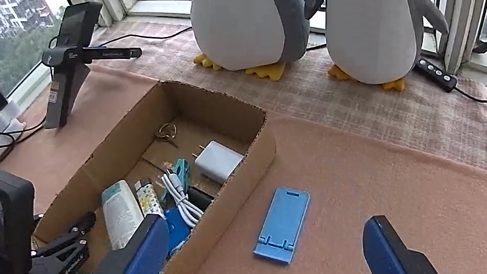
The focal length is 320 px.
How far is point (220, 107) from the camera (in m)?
0.359
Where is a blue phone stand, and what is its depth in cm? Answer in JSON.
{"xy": [283, 223], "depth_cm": 30.4}
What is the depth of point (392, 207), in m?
0.296
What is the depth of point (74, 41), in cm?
44.6
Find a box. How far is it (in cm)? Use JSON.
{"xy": [258, 153], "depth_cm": 30.8}
